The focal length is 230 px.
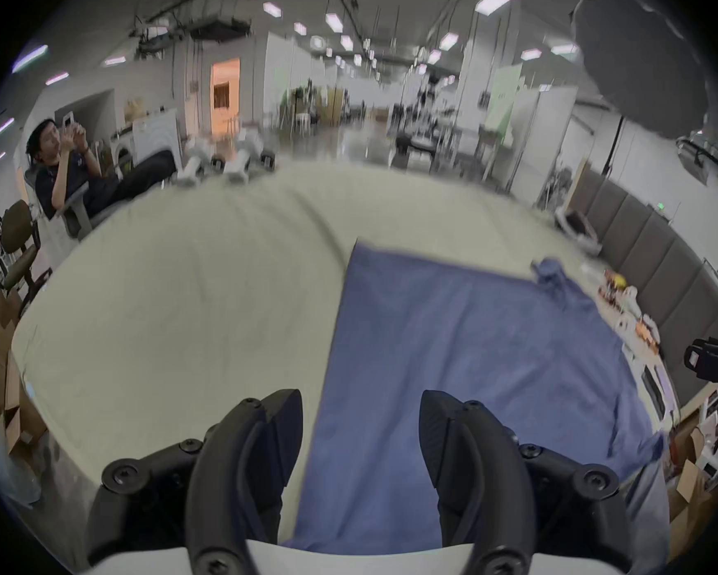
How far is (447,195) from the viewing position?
788mm

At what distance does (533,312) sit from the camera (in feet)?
1.256

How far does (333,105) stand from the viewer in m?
5.173

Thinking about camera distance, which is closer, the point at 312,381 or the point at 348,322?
the point at 312,381

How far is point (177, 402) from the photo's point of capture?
195 mm

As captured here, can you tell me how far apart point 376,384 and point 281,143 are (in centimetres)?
490.4

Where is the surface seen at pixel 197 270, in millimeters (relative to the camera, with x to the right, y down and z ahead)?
(-289, -32, 355)

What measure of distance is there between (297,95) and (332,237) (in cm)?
632.3

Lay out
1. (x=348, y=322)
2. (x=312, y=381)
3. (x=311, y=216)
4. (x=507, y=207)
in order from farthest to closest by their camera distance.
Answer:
(x=507, y=207) > (x=311, y=216) > (x=348, y=322) > (x=312, y=381)

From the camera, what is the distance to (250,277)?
14.06 inches

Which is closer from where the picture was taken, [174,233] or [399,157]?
[174,233]

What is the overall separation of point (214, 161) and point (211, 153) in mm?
42

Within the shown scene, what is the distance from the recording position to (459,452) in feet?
0.214

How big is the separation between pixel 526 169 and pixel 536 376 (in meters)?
3.399

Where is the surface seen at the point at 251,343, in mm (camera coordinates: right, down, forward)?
(-137, 70, 273)

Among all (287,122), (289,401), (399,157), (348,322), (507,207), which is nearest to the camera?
(289,401)

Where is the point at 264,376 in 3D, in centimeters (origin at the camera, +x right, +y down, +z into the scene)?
(-11.0, 10.3, 24.3)

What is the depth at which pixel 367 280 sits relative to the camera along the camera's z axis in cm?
38.3

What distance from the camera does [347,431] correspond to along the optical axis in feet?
0.689

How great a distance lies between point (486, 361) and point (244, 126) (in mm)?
7623

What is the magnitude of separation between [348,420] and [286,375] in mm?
86

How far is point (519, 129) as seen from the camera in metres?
2.480
